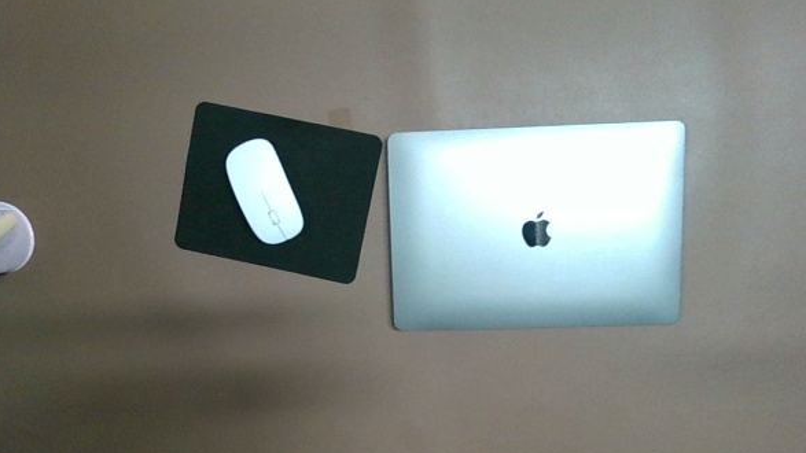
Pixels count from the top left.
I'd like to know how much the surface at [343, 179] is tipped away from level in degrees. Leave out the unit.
0
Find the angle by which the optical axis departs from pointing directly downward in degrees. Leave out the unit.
2
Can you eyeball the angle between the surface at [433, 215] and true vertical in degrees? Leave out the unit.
90
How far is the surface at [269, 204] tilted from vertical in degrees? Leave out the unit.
84
